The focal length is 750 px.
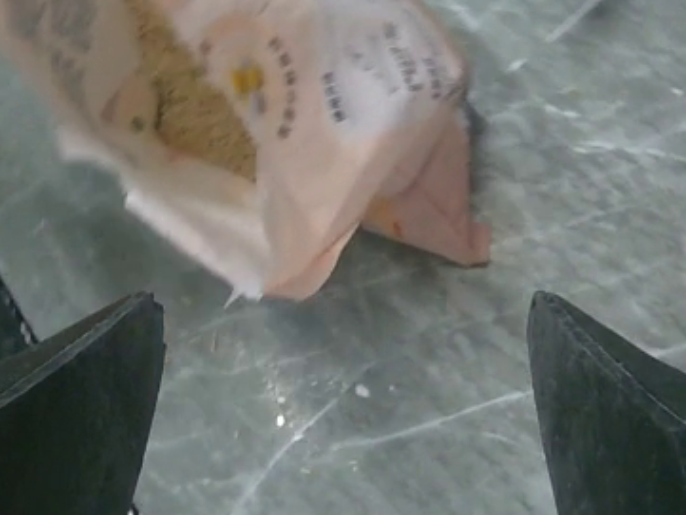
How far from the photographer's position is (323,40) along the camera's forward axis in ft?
0.800

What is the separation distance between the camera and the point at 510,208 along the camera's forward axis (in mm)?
390

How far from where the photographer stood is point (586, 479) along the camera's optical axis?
11.0 centimetres

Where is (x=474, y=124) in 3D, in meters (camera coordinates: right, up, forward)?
(0.072, 0.073, 0.404)

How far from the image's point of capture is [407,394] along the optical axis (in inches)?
15.09

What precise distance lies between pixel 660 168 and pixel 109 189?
1.022ft

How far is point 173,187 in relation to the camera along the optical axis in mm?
250

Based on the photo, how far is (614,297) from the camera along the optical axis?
1.209 ft

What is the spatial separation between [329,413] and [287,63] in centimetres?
20.8

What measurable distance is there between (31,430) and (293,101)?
16.7cm

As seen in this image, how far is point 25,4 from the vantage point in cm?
22.6

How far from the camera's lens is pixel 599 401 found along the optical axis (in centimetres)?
10.3

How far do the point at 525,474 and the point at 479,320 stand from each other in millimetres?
77

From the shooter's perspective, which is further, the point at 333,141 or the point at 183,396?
the point at 183,396

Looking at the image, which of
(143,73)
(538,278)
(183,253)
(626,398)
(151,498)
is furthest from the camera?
(183,253)

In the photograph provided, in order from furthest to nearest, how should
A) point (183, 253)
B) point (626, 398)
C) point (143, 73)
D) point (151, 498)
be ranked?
point (183, 253) → point (151, 498) → point (143, 73) → point (626, 398)

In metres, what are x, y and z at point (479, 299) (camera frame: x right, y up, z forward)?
(0.071, -0.021, 0.384)

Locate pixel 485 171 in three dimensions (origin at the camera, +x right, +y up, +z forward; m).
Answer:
(0.077, 0.046, 0.397)

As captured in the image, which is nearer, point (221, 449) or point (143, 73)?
point (143, 73)

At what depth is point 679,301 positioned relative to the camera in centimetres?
36.1

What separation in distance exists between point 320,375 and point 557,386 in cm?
27.7

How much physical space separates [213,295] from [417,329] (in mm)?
115

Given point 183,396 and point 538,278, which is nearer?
point 538,278
